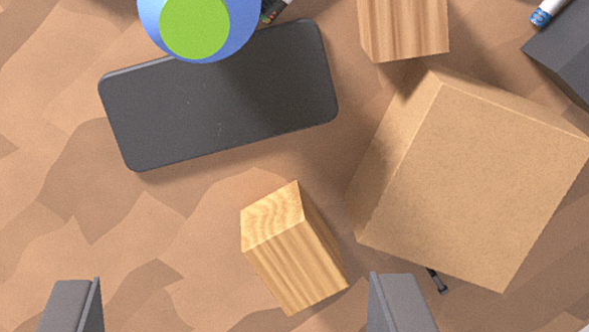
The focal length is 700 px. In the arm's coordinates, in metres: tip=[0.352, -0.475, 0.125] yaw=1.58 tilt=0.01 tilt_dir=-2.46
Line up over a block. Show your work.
Block: at (291, 249)
Where the gripper would land: (233, 47)
Gap right in the picture ≈ 0.036 m
Gap up in the picture ≈ -0.149 m
Picture right, in the arm's axes = (cos(yaw), sin(yaw)) = (cos(1.58), sin(1.58)) = (-0.009, 1.000)
Picture up, in the arm's axes = (-sin(yaw), cos(yaw)) = (-1.000, -0.009)
Move = gap right × picture right + gap up × picture up = 0.036 × (-0.009, 1.000) + (-0.149) × (-1.000, -0.009) = (0.149, 0.037) m
New position = tip + move = (0.352, -0.475) + (0.149, 0.037) = (0.501, -0.438) m
Length of the move = √(0.149² + 0.037²) = 0.154 m
Lined up to begin with (within 0.02 m)? 0.154 ≥ 0.02, so no
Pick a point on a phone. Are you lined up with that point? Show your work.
Phone: at (220, 98)
Where the gripper would land: (233, 47)
Gap right in the picture ≈ -0.010 m
Gap up in the picture ≈ -0.063 m
Picture right, in the arm's axes = (cos(yaw), sin(yaw)) = (cos(1.58), sin(1.58)) = (-0.009, 1.000)
Picture up, in the arm's axes = (-sin(yaw), cos(yaw)) = (-1.000, -0.009)
Move = gap right × picture right + gap up × picture up = -0.010 × (-0.009, 1.000) + (-0.063) × (-1.000, -0.009) = (0.063, -0.009) m
New position = tip + move = (0.352, -0.475) + (0.063, -0.009) = (0.415, -0.484) m
Length of the move = √(0.063² + (-0.009)²) = 0.064 m
Lined up (within 0.02 m)? 0.064 ≥ 0.02, so no
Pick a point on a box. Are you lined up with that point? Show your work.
Box: at (462, 175)
Where the gripper would land: (233, 47)
Gap right in the picture ≈ 0.139 m
Gap up in the picture ≈ -0.096 m
Picture right, in the arm's axes = (cos(yaw), sin(yaw)) = (cos(1.58), sin(1.58)) = (-0.009, 1.000)
Picture up, in the arm's axes = (-sin(yaw), cos(yaw)) = (-1.000, -0.009)
Move = gap right × picture right + gap up × picture up = 0.139 × (-0.009, 1.000) + (-0.096) × (-1.000, -0.009) = (0.095, 0.140) m
New position = tip + move = (0.352, -0.475) + (0.095, 0.140) = (0.447, -0.335) m
Length of the move = √(0.095² + 0.140²) = 0.169 m
Lined up (within 0.02 m)? 0.169 ≥ 0.02, so no
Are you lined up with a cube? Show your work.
Cube: at (402, 13)
Where the gripper would land: (233, 47)
Gap right in the picture ≈ 0.099 m
Gap up in the picture ≈ -0.001 m
Picture right, in the arm's axes = (cos(yaw), sin(yaw)) = (cos(1.58), sin(1.58)) = (-0.009, 1.000)
Picture up, in the arm's axes = (-sin(yaw), cos(yaw)) = (-1.000, -0.009)
Move = gap right × picture right + gap up × picture up = 0.099 × (-0.009, 1.000) + (-0.001) × (-1.000, -0.009) = (0.000, 0.099) m
New position = tip + move = (0.352, -0.475) + (0.000, 0.099) = (0.352, -0.376) m
Length of the move = √(0.000² + 0.099²) = 0.099 m
Lined up (within 0.02 m)? 0.099 ≥ 0.02, so no
